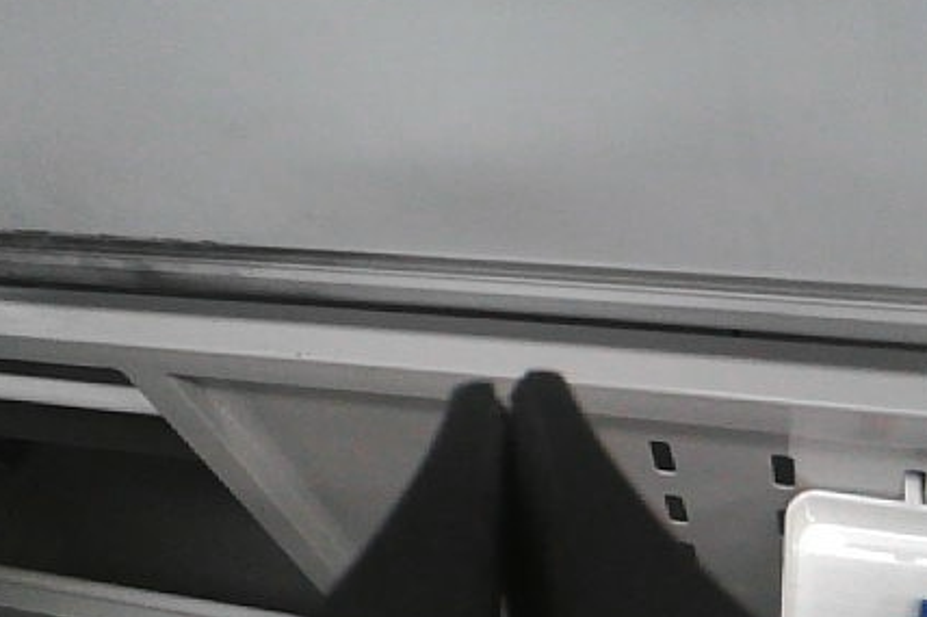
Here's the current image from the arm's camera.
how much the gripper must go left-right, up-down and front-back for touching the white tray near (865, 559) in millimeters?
116 millimetres to the right, then 170 millimetres down, then 181 millimetres forward
